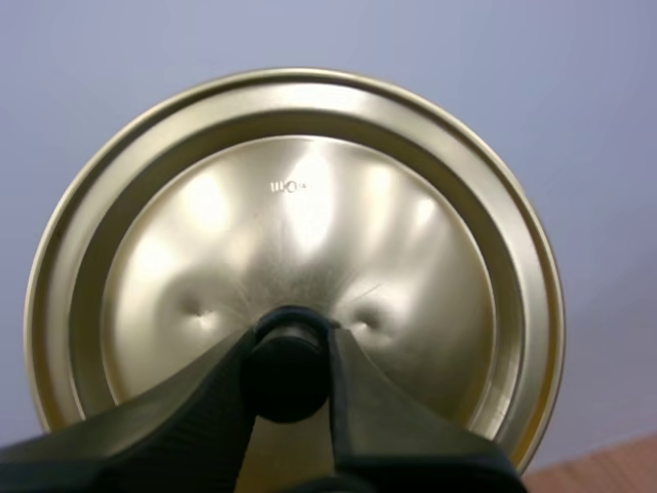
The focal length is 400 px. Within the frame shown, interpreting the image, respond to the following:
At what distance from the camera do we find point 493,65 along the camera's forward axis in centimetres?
22.9

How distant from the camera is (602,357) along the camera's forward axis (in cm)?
37.3

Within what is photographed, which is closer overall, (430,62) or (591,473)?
(430,62)

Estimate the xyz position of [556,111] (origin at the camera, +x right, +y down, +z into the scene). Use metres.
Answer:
(0.135, -0.082, 0.241)

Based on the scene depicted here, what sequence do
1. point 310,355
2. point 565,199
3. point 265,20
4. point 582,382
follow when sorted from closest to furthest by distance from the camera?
point 310,355 → point 265,20 → point 565,199 → point 582,382

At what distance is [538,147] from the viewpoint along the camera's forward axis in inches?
9.81

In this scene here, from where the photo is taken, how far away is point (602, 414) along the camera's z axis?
1.390 ft

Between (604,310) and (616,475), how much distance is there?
0.223 metres

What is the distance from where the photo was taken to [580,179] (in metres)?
0.265

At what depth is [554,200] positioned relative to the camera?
0.271 meters

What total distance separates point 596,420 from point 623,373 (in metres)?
0.073

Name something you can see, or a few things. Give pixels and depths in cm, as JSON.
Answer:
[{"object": "black knob", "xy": [288, 375], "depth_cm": 10.9}]

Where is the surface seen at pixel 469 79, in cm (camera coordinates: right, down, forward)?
(7.7, -9.6, 23.0)

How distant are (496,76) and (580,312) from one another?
0.219 metres

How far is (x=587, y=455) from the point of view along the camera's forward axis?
17.62 inches

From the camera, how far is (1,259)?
243 millimetres

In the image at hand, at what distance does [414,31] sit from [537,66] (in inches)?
3.03

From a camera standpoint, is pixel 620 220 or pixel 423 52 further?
pixel 620 220
